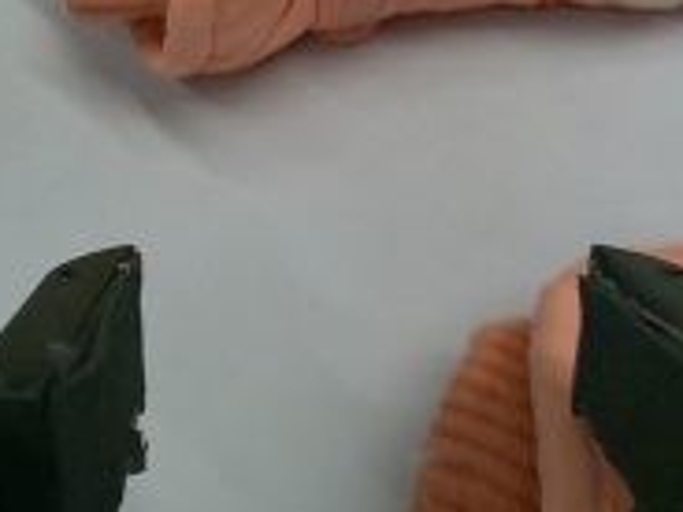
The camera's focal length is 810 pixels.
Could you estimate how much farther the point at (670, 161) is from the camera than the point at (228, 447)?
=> The depth gap between the point at (228, 447) and the farther point at (670, 161) is 3.3 cm.
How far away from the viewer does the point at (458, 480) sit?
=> From where the picture was taken, the point at (458, 480) is about 12.5 cm away.
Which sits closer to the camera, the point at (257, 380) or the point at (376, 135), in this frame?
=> Between the point at (257, 380) and the point at (376, 135), the one closer to the camera is the point at (257, 380).
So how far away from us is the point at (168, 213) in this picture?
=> The point at (168, 213) is at a depth of 18.7 cm.
